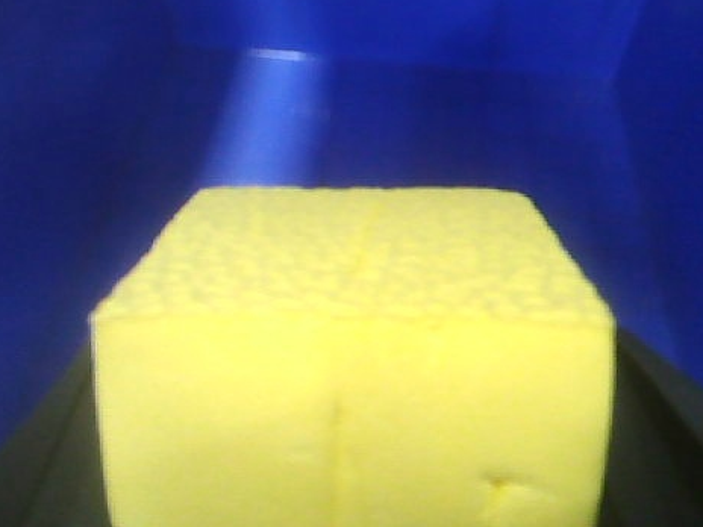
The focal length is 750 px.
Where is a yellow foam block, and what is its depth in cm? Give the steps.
Position in the image: (350, 368)
Endpoints: (93, 375), (614, 375)
Size in the image = 614 - 93 = 521 px
Real size ≈ 5.6 cm
Distance = focal length * real size / size in the image = 750 * 5.6 / 521 = 8.1 cm
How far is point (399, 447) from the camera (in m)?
0.081
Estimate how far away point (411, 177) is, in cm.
45.9
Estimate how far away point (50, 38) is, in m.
0.359
